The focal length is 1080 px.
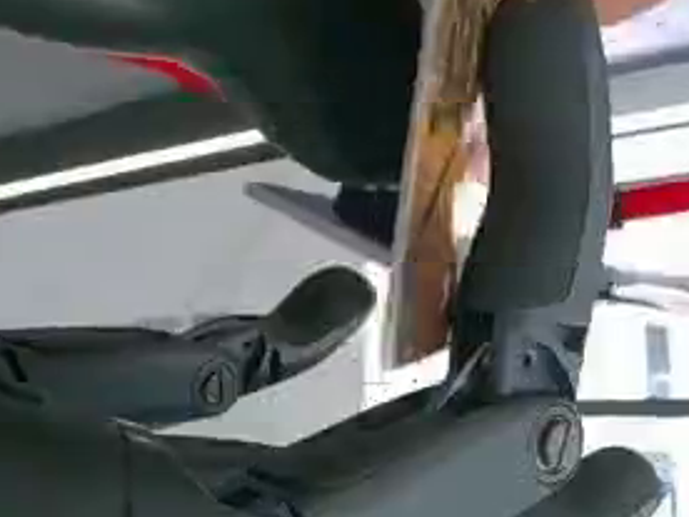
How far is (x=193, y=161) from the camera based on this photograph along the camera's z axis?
3675mm

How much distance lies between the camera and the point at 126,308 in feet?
12.421

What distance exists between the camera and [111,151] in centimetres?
381.4

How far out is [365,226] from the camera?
113.7cm
